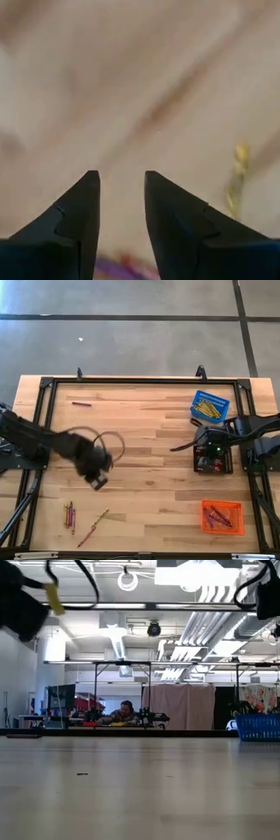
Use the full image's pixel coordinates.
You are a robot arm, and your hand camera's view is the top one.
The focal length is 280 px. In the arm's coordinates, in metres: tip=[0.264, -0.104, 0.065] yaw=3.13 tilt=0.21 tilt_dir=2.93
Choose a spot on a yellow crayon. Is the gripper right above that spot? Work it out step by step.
Yellow crayon: pixel (237, 179)
Spot straight below the gripper: (90, 120)
Offset right in the image ≈ 0.124 m
Offset up in the image ≈ -0.061 m
Image right, in the arm's axes = (cos(yaw), sin(yaw)) = (cos(3.13), sin(3.13)) = (-1.000, 0.012)
Image up, in the arm's axes = (-sin(yaw), cos(yaw)) = (-0.012, -1.000)
Move = offset right × image right + offset up × image up = 0.124 × (-1.000, 0.012) + (-0.061) × (-0.012, -1.000) = (-0.123, 0.062) m
New position = tip + move = (0.264, -0.104) + (-0.123, 0.062) = (0.141, -0.042) m
Distance to move = √((-0.123)² + 0.062²) = 0.138 m
Lined up (within 0.02 m)? 0.138 ≥ 0.02, so no
